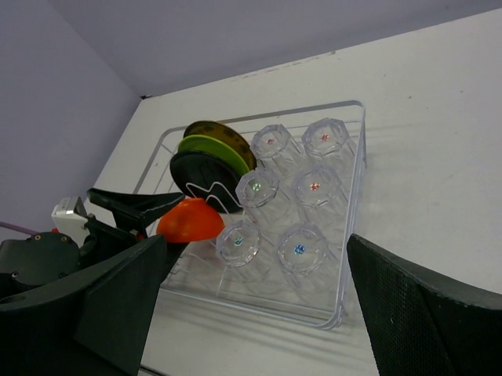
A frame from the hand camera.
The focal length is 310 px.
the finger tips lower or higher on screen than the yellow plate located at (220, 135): lower
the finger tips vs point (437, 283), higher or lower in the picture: higher
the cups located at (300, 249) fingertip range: 21.1 centimetres
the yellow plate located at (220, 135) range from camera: 50.0 centimetres
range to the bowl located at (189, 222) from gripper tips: 32.6 centimetres
